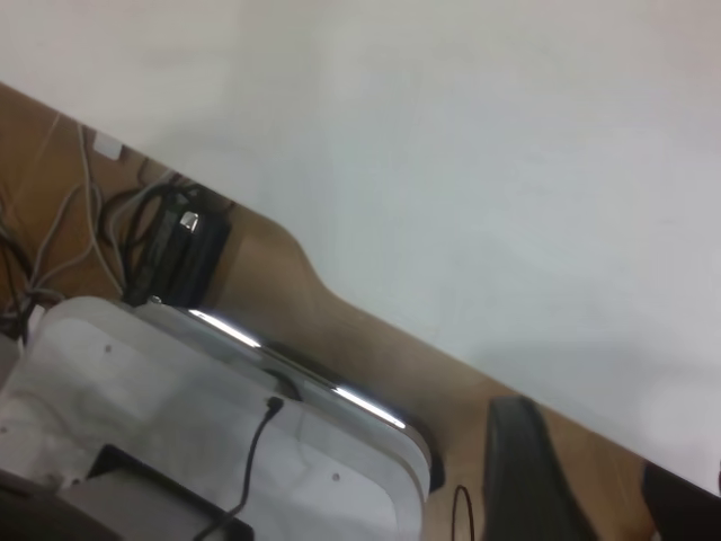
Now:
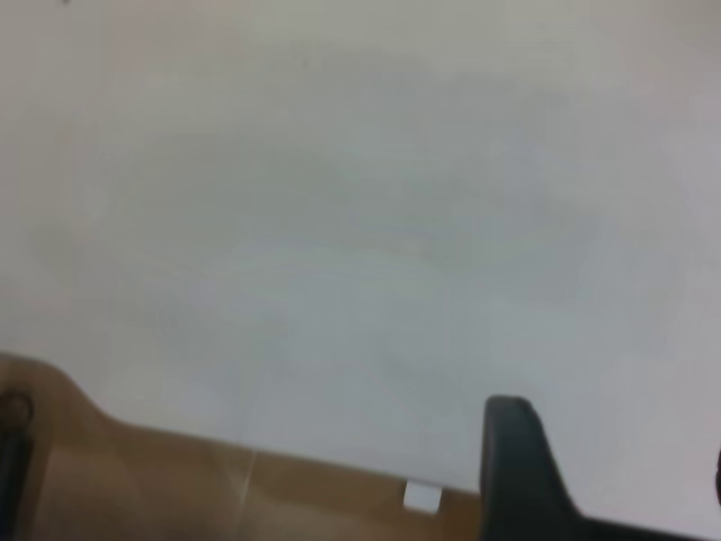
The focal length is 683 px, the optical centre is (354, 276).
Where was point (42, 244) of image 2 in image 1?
[291, 120]
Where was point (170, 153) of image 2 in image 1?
[425, 50]
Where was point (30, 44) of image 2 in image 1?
out of view
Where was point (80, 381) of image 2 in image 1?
[303, 257]
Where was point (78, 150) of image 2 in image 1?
[338, 30]
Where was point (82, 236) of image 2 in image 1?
[328, 120]
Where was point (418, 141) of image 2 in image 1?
[694, 86]
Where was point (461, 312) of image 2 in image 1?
[683, 286]
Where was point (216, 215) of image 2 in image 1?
[456, 126]
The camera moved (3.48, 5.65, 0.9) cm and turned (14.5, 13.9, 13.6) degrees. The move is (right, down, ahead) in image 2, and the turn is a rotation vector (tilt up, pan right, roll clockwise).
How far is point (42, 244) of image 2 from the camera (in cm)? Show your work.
In image 1: (291, 120)
Lens distortion: small
With the camera's turn undone = (291, 120) rotated by (-14.5, -13.9, -13.6) degrees = (105, 331)
Parallax in y = 331 - 244 = 87 px
Pixels from centre = 331 - 276 = 55 px
Depth = (focal length * move down - pixels from centre * move ahead) / parallax = (683 * 5.65 - 55 * 0.9) / 87 = (3858.95 - 49.5) / 87 = 3809.45 / 87 = 43.8 cm
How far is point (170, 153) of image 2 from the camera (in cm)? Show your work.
In image 1: (425, 50)
Lens distortion: small
With the camera's turn undone = (425, 50) rotated by (-14.5, -13.9, -13.6) degrees = (226, 238)
Parallax in y = 238 - 153 = 85 px
Pixels from centre = 238 - 276 = -38 px
Depth = (focal length * move down - pixels from centre * move ahead) / parallax = (683 * 5.65 - (-38) * 0.9) / 85 = (3858.95 - (-34.2)) / 85 = 3893.15 / 85 = 45.8 cm
